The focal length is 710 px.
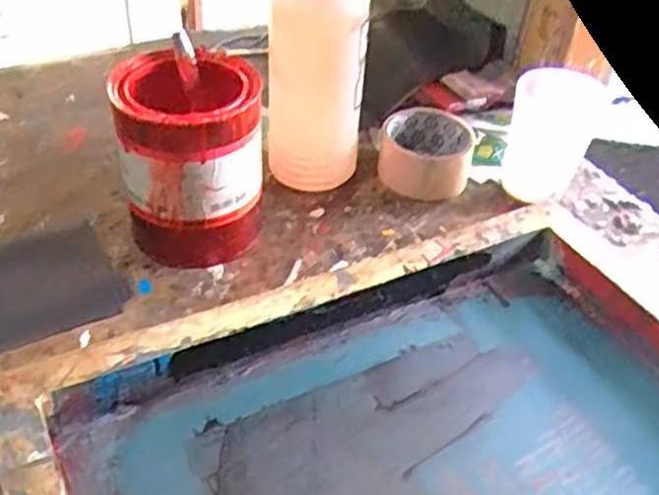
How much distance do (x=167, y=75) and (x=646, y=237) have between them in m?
0.441

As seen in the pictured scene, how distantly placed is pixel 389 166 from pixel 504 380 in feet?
0.808

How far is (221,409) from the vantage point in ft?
1.483

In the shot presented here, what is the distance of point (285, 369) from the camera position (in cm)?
48.3

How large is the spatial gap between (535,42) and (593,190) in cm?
17.6

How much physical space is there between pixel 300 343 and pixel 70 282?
206 millimetres

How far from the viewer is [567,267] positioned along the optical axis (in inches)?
22.71

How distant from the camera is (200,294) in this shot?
1.816 feet

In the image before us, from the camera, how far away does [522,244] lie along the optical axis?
57.9cm

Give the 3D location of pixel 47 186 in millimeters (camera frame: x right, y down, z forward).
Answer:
(-248, -54, 624)

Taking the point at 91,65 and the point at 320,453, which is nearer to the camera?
the point at 320,453

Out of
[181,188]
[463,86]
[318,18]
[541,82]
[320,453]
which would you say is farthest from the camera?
[463,86]

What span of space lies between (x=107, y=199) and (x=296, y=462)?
315 millimetres

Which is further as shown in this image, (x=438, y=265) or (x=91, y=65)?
(x=91, y=65)

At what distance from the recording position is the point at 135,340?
17.68 inches

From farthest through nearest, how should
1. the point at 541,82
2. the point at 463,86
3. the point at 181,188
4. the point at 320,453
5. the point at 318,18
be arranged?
the point at 463,86 → the point at 541,82 → the point at 318,18 → the point at 181,188 → the point at 320,453

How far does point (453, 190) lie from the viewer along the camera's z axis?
661mm

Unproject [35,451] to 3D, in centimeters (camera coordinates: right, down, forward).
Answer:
(-15.8, 10.9, 38.0)

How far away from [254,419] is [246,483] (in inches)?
1.72

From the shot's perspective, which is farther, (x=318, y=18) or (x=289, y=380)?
(x=318, y=18)

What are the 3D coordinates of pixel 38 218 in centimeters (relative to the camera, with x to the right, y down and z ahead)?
(-25.3, -2.5, 61.6)

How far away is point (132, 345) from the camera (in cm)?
44.3

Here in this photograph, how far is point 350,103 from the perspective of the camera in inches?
24.33
